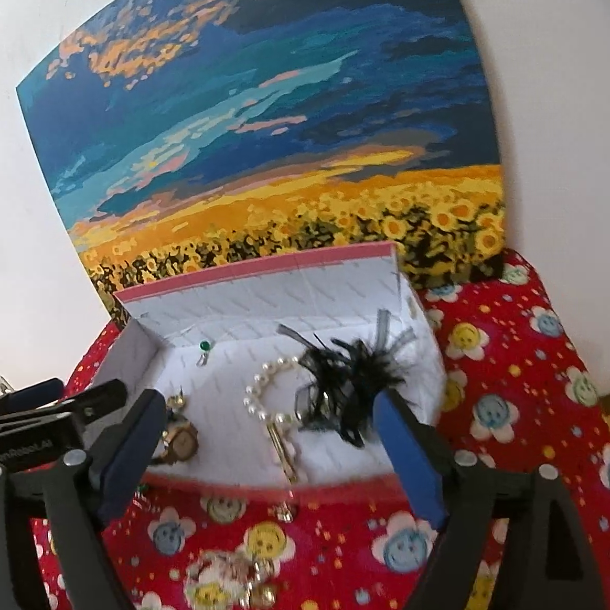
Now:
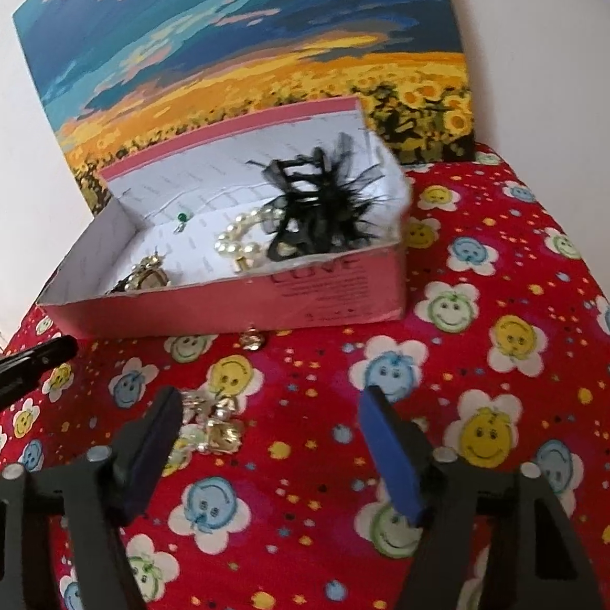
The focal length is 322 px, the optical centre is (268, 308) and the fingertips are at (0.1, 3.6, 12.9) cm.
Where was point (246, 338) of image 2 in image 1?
[279, 508]
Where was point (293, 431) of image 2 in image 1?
[322, 593]
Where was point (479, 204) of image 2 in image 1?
[506, 347]
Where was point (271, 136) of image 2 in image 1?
[299, 278]
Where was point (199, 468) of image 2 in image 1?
out of view
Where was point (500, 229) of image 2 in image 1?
[523, 380]
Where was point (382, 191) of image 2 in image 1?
[415, 355]
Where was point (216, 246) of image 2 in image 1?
[245, 404]
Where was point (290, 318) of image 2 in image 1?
[319, 494]
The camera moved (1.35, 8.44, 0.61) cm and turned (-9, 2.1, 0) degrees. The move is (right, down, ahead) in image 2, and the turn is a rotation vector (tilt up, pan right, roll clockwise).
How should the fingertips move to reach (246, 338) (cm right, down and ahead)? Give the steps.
Same point in image 1: (279, 508)
Lens distortion: too large to triangulate
Depth ~ 19.6 cm
Right of the camera = (x - centre x) * depth / focal length = (246 - 268) * 19.6 / 322 = -1.3 cm
Down from the camera = (y - centre y) * depth / focal length = (338 - 308) * 19.6 / 322 = 1.8 cm
Offset = (right, down, depth) - fingertips = (-1.3, 1.8, 19.6) - (0.1, 3.6, 12.9) = (-1.4, -1.8, 6.7) cm
Is that point where the fingertips would close? no
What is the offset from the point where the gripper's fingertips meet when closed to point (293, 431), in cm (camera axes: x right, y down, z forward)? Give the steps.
Same point in image 1: (322, 593)
Lens distortion: too large to triangulate
Depth ~ 15.0 cm
Right of the camera ~ 1.3 cm
Down from the camera ~ 6.1 cm
Offset = (right, down, depth) - fingertips = (1.3, 6.1, 15.0) - (0.1, 3.6, 12.9) = (1.2, 2.5, 2.1) cm
Is that point where the fingertips would close? no
